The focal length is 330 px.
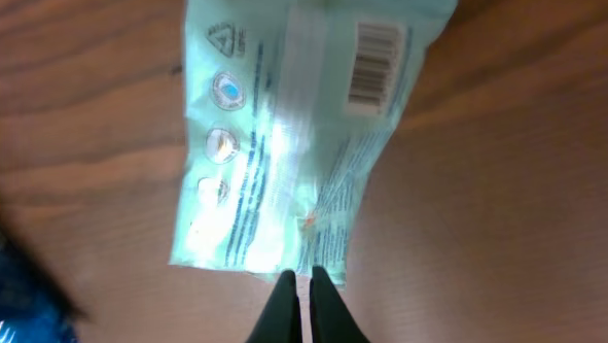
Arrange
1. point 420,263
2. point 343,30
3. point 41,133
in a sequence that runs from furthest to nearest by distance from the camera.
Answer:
point 420,263
point 41,133
point 343,30

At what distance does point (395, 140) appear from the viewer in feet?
0.456

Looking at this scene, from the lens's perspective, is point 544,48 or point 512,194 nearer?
point 544,48

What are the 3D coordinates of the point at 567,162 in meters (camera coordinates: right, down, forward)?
(0.111, -0.004, 0.143)

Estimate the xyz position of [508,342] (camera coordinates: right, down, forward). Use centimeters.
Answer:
(12.2, 10.2, 20.0)

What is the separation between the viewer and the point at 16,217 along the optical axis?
0.529 ft

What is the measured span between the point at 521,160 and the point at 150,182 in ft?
0.532

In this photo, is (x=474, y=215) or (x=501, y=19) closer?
(x=501, y=19)

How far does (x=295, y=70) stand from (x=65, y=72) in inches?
3.64

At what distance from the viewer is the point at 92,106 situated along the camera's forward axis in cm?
13.3

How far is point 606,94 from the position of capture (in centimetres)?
12.9

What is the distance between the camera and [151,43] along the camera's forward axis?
0.398 ft

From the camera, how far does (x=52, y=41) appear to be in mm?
121

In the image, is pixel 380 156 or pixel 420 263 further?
pixel 420 263

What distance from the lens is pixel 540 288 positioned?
0.179 meters

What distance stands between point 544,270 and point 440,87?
0.117 meters

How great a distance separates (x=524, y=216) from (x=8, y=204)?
0.246 m

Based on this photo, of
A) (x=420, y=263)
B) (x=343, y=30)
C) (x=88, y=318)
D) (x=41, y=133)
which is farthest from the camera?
(x=88, y=318)

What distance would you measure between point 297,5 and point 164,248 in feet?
0.435

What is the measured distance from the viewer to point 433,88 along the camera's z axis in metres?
0.128

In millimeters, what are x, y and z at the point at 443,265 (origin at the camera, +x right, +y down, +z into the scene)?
(71, 48, 171)

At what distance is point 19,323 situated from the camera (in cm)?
16.2

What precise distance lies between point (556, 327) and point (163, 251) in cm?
22.3
